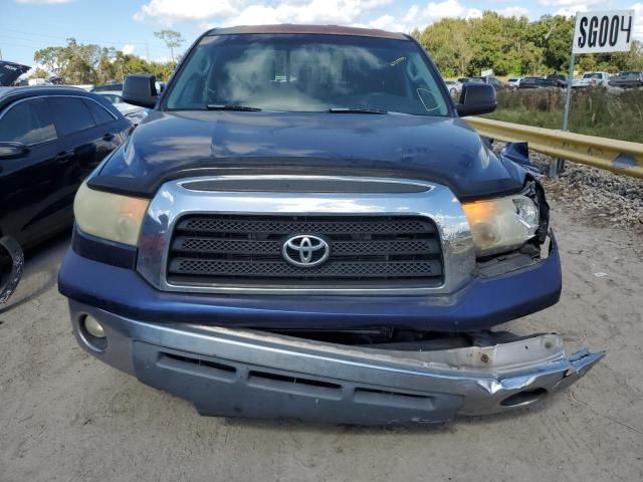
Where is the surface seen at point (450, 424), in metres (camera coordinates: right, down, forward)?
(0.62, 0.88, 2.74)

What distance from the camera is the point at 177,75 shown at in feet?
12.3

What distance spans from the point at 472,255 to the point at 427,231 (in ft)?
0.69

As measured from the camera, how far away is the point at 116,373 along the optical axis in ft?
10.4

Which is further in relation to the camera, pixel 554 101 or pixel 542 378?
pixel 554 101

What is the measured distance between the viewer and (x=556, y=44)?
75000 mm

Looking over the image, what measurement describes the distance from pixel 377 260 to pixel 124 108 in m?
13.1

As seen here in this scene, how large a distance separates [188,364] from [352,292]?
0.69m

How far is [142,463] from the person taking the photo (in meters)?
2.46

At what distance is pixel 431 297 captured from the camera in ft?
7.28

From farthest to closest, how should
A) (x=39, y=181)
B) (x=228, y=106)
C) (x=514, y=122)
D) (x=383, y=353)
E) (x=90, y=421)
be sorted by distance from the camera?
(x=514, y=122) → (x=39, y=181) → (x=228, y=106) → (x=90, y=421) → (x=383, y=353)

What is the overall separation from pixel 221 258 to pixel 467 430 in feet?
4.71

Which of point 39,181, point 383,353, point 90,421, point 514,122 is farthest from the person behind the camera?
point 514,122

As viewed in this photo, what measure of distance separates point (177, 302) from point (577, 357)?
162 cm

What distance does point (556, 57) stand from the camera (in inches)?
2970

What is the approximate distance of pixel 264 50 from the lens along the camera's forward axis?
3.80 meters

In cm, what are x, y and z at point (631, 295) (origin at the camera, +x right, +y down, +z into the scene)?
(231, 41, 426)

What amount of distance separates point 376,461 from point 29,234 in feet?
12.2

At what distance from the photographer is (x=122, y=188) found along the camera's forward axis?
2314mm

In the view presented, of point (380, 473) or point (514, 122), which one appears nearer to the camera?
point (380, 473)

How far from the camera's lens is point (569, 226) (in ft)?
20.6

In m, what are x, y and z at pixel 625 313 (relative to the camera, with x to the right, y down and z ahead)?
(2.10, 0.50, 3.95)
